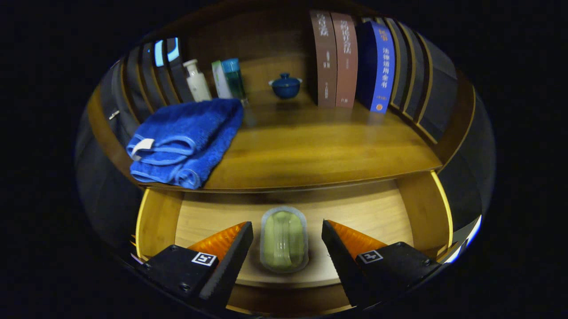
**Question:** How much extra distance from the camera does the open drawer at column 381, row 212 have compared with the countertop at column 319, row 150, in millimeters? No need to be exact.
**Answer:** 35 mm

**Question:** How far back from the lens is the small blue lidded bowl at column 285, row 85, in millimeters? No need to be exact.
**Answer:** 252 mm

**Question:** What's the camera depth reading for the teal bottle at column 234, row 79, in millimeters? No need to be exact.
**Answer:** 240 mm

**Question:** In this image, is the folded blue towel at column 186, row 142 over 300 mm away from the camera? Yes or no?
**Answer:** no

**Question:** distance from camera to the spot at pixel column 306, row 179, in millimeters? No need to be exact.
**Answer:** 149 mm

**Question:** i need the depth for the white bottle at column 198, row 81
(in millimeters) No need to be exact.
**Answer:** 225 mm

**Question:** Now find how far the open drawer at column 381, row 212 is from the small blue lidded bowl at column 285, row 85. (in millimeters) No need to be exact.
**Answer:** 337 mm

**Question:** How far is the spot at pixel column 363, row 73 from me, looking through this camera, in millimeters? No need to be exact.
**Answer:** 210 mm

